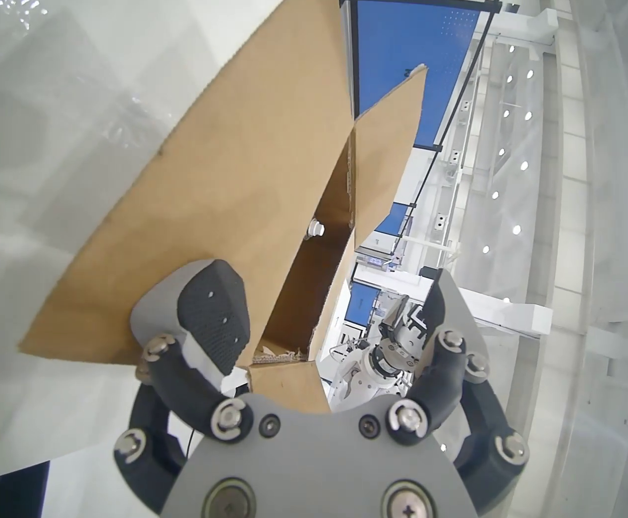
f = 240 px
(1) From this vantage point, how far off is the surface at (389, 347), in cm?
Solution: 39.8 centimetres
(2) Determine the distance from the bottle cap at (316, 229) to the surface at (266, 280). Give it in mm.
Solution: 218 millimetres
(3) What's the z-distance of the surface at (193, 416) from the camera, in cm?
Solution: 6.1 centimetres
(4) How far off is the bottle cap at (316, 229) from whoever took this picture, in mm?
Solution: 364 millimetres
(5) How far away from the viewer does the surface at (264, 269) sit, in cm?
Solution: 15.3 centimetres
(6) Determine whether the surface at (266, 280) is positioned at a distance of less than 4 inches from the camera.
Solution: no
